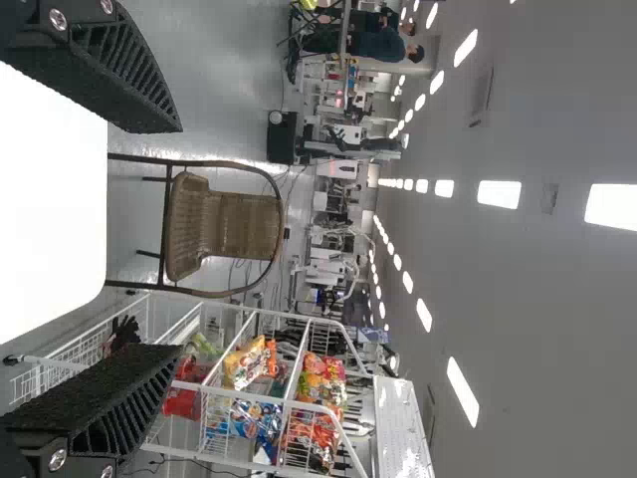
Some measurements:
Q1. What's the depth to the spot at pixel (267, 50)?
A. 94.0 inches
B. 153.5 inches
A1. B. 153.5 inches

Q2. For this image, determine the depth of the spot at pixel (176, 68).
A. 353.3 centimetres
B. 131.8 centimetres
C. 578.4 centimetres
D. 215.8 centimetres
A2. D. 215.8 centimetres

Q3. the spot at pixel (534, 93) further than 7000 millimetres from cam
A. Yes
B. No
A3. B. No

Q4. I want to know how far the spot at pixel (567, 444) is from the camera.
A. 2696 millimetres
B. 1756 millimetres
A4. A. 2696 millimetres

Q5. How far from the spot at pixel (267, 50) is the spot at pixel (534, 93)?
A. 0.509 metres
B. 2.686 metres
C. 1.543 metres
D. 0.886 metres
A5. B. 2.686 metres

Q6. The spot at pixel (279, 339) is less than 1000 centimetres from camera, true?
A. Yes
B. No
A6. A. Yes

